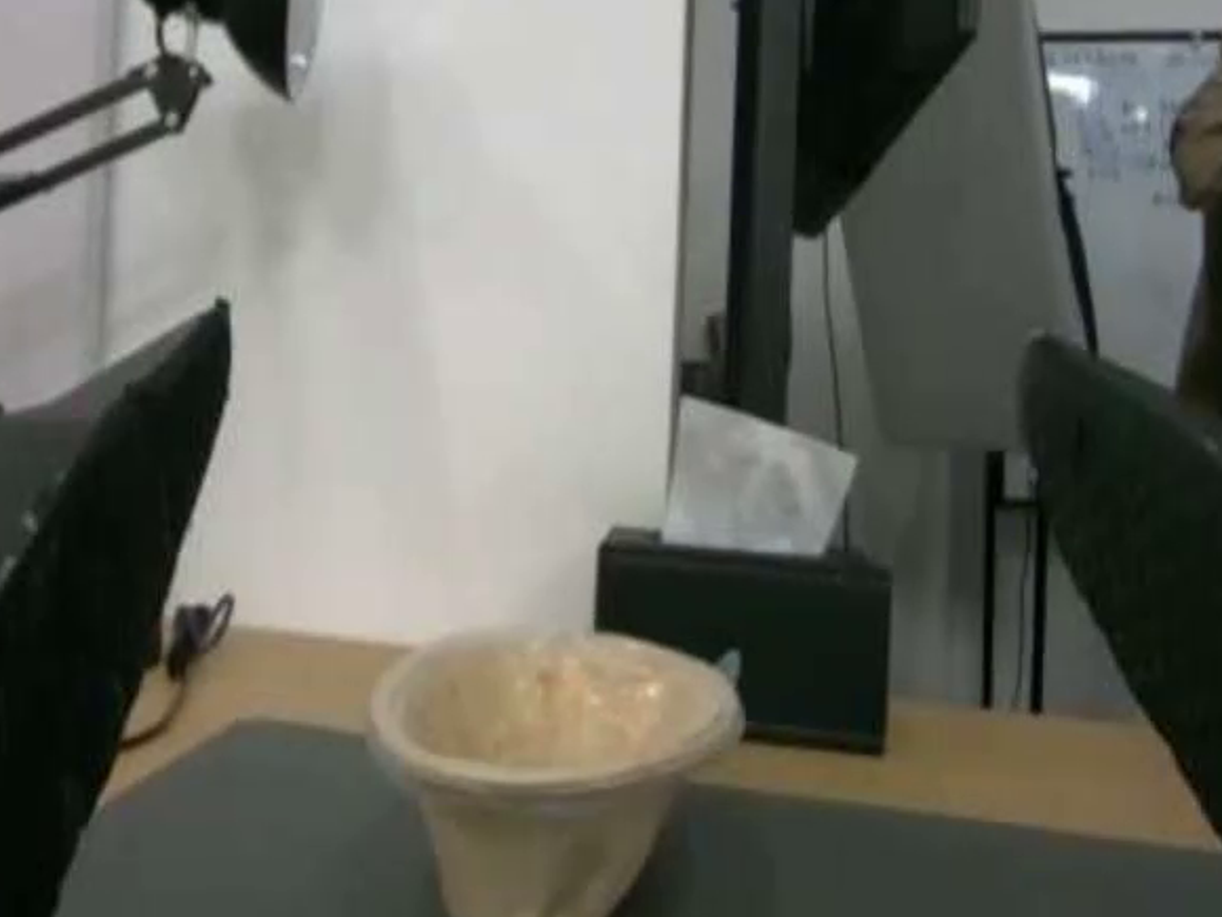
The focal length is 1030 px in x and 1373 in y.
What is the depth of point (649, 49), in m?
0.89
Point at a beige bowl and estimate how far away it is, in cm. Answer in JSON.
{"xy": [561, 844], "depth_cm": 38.1}
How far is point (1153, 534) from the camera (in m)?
0.10
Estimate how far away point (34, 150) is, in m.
0.95
